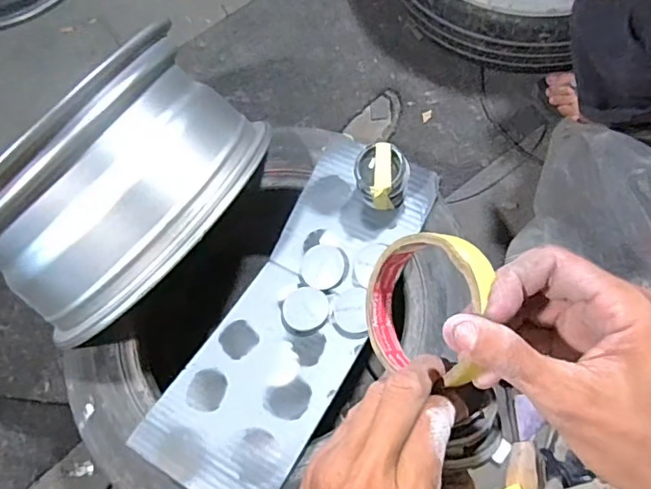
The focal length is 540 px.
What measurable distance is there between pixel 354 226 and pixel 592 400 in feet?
1.615

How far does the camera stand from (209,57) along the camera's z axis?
1.074 m

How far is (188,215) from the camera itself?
1.984ft

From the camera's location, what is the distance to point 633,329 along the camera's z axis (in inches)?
9.51

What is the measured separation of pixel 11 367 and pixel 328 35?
0.803m

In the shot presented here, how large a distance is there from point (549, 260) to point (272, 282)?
0.497 meters

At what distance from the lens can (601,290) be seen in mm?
251

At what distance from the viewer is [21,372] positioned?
2.893 feet

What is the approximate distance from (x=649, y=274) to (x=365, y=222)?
0.375 metres

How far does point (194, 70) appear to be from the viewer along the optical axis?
1.064 metres

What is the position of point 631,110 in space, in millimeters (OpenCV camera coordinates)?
(420, -184, 734)

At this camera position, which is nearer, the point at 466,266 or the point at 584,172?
the point at 466,266

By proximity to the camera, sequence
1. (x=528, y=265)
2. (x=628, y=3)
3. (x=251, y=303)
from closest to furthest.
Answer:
1. (x=528, y=265)
2. (x=628, y=3)
3. (x=251, y=303)

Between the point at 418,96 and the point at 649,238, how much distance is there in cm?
45.3

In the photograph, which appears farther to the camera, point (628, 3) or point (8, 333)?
point (8, 333)

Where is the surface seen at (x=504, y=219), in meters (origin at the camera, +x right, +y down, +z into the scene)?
(0.289, -0.041, 0.867)

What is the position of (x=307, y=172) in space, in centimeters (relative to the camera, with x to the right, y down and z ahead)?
(-2.5, -10.1, 75.8)

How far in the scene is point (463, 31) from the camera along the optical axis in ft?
2.973

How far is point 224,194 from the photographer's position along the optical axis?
62.3cm

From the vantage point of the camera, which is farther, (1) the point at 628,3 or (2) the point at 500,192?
(2) the point at 500,192

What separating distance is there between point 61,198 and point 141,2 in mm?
721

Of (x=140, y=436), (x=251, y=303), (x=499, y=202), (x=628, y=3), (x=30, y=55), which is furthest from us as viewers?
(x=30, y=55)

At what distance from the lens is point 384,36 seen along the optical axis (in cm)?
103.1
